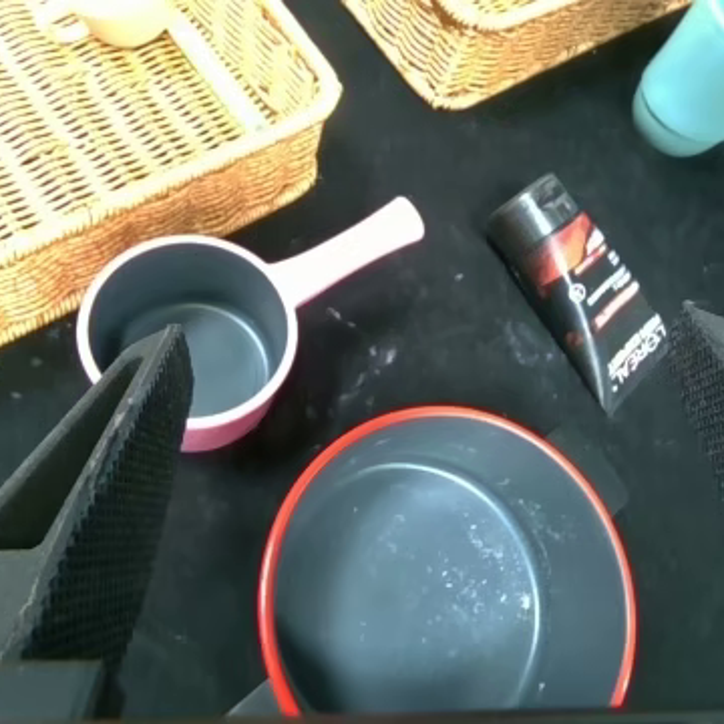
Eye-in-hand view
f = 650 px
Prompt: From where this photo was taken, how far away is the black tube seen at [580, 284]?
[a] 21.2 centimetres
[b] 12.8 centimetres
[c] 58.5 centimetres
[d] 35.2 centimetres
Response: d

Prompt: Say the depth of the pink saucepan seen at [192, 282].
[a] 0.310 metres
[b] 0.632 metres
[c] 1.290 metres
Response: a

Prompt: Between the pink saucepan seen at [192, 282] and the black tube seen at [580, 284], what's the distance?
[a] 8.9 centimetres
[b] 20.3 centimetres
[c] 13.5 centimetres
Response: b

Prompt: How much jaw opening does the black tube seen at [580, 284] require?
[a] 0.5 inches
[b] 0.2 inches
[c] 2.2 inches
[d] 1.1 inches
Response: c

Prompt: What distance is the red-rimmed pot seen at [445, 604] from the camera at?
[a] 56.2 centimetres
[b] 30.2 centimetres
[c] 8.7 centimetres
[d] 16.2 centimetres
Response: b

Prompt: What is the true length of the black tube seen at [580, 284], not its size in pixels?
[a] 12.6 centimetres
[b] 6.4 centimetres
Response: a

